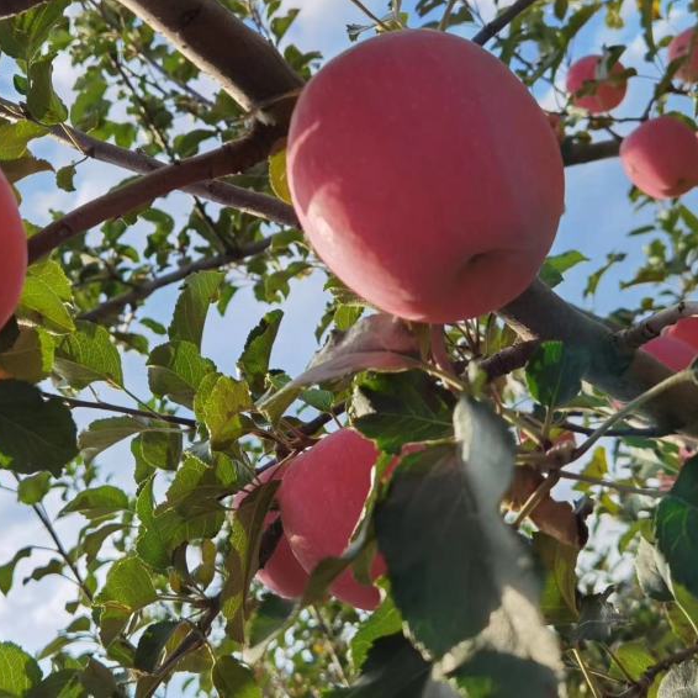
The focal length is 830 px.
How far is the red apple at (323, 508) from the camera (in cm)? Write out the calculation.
Endpoints: (350, 428), (354, 607)
True size ~ 6.9 cm
Size in the image = sqrt((354 - 350)**2 + (607 - 428)**2) = 179 px
Distance from the camera = focal length * true size / size in the image = 830 * 6.9 / 179 = 32.0 cm
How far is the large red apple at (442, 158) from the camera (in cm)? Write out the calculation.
Endpoints: (426, 29), (426, 322)
True size ~ 7.8 cm
Size in the image = 322 - 29 = 293 px
Distance from the camera = focal length * true size / size in the image = 830 * 7.8 / 293 = 22.1 cm
